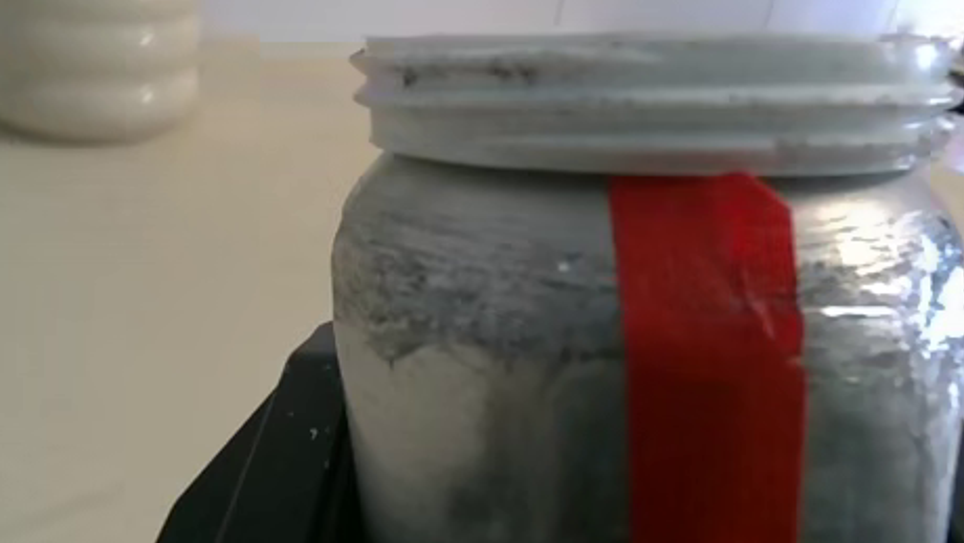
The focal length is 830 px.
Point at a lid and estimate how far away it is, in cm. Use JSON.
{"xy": [768, 103], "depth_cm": 5.7}
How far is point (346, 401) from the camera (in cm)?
6.5
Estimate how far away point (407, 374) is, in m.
0.058
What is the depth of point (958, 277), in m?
0.062
